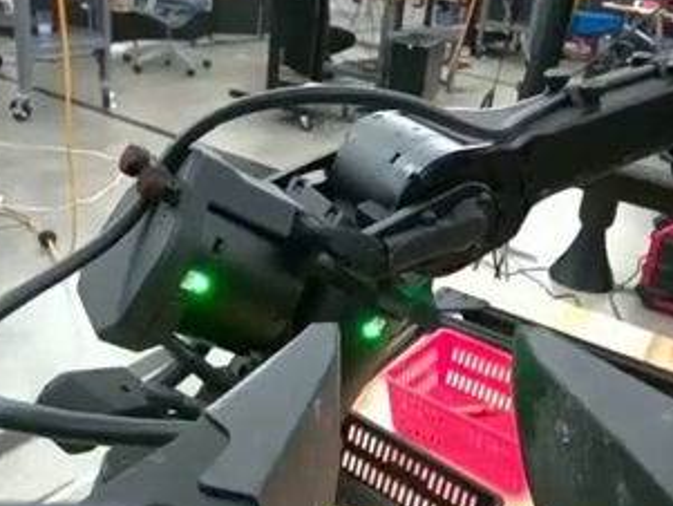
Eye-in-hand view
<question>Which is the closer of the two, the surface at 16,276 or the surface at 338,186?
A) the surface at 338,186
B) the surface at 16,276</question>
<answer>A) the surface at 338,186</answer>
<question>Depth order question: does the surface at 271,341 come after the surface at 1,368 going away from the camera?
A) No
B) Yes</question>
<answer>A) No</answer>
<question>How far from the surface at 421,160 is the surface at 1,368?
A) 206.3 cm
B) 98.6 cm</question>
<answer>A) 206.3 cm</answer>
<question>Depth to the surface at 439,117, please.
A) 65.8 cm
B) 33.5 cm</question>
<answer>B) 33.5 cm</answer>
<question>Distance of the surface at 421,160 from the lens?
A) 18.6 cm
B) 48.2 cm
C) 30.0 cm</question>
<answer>C) 30.0 cm</answer>
